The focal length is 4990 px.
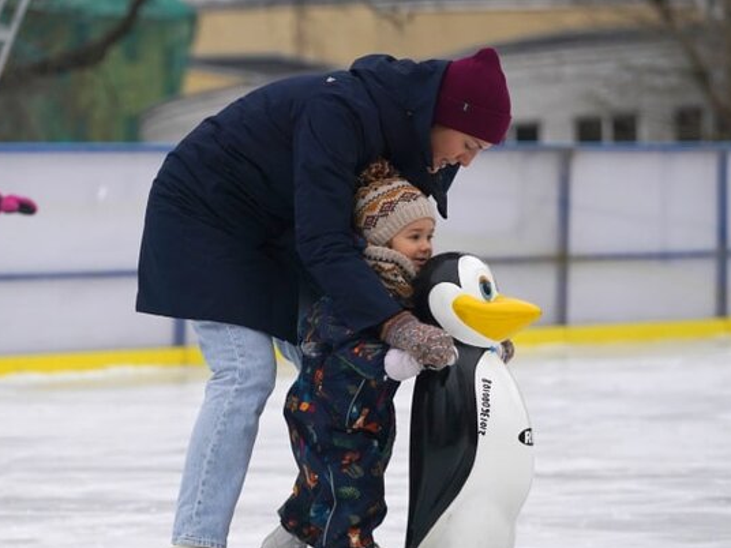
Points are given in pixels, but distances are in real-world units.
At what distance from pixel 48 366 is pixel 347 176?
18573 mm

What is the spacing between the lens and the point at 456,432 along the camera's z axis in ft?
36.8

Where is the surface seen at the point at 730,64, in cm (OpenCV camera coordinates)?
(421, -242, 5775)

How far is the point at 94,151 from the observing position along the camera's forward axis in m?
29.5

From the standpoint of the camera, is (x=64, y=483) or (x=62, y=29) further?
(x=62, y=29)

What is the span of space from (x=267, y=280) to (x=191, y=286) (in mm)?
226

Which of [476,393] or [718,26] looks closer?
[476,393]

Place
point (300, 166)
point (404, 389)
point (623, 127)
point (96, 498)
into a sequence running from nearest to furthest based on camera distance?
point (300, 166) < point (96, 498) < point (404, 389) < point (623, 127)

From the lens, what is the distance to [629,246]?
115ft

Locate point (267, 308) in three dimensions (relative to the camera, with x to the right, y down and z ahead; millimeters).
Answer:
(-216, 77, 11062)

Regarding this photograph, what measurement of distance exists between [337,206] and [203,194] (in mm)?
608

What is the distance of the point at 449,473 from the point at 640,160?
24096mm

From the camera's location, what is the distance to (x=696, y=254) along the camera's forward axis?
35.5m

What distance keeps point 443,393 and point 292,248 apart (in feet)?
1.54

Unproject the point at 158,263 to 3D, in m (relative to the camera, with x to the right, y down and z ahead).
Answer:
(-0.46, -0.02, 11.08)

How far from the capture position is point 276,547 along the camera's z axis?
455 inches

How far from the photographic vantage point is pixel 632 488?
16994 mm

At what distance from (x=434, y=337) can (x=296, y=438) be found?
92cm

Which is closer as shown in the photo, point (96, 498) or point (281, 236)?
point (281, 236)

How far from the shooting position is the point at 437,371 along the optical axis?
1123cm

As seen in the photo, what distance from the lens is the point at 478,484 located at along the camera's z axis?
36.3 ft

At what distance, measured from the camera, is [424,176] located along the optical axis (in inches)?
431

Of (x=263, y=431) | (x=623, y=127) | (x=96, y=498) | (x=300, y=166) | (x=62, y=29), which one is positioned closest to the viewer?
(x=300, y=166)
